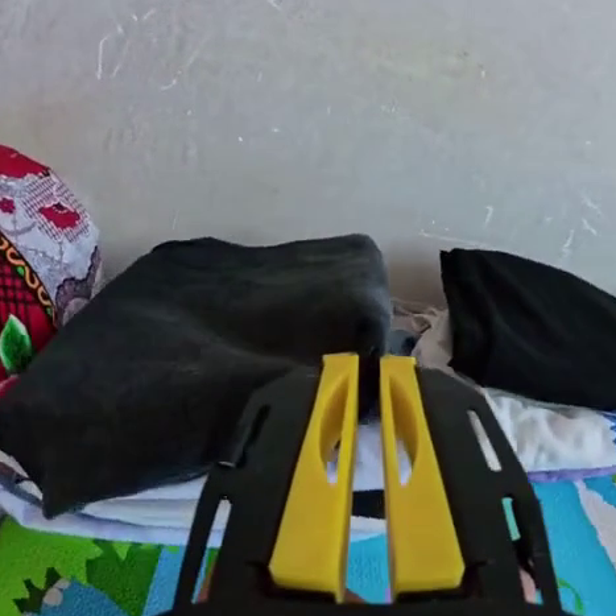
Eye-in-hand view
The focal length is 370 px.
From the camera's point of view, is pixel <461, 25> or pixel <85, 585> farther away?
My answer is pixel <461, 25>.
Along the viewing direction, how far away is pixel <454, 235>?
Close to 0.587 m.
Camera-to-pixel <81, 571> range?
0.245 m, roughly.
Pixel <573, 213> and pixel <565, 408>: which is further from the camera?
The more distant is pixel <573, 213>.
